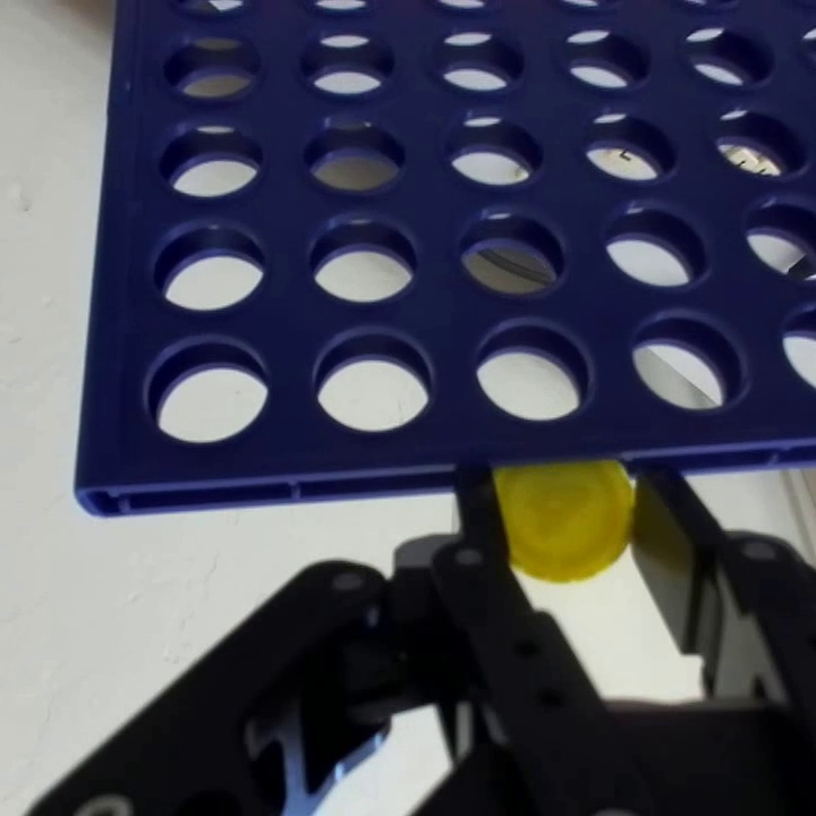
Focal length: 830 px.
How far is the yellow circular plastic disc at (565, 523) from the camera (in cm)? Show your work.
Physical size ≈ 2.3 cm
Endpoints: (562, 463), (569, 582)
Size in pixels = √((569 - 562)² + (582 - 463)²) = 119 px
Depth = focal length · physical size / size in pixels = 830 · 2.3 / 119 = 16.0 cm
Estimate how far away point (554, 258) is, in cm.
18.8
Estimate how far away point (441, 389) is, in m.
0.17
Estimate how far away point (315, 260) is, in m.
0.19
